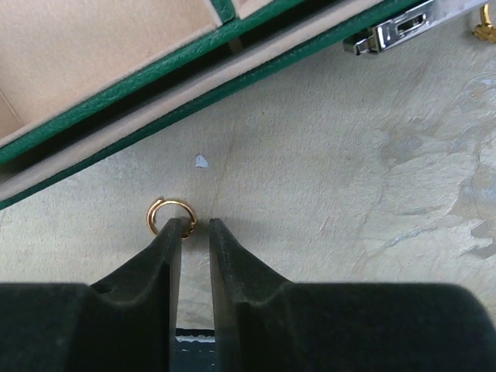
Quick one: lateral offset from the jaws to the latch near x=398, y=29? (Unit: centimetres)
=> 4.1 cm right, approximately.
